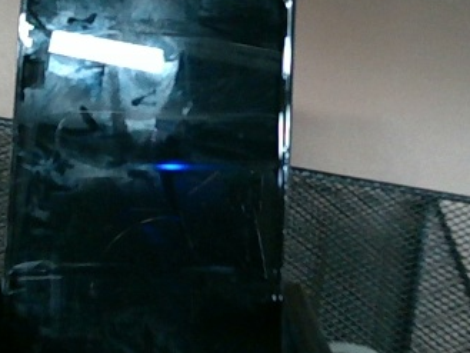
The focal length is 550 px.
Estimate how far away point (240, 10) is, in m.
0.144
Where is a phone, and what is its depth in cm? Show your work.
Pixel: (155, 80)
Endpoints: (10, 205), (281, 216)
Apparent span = sqrt((281 - 10)^2 + (216 - 205)^2) = 271 px
Real span: about 7.0 cm
Distance = focal length * real span / apparent span = 550 * 7.0 / 271 = 14.2 cm
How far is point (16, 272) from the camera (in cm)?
14.2
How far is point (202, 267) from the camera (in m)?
0.141
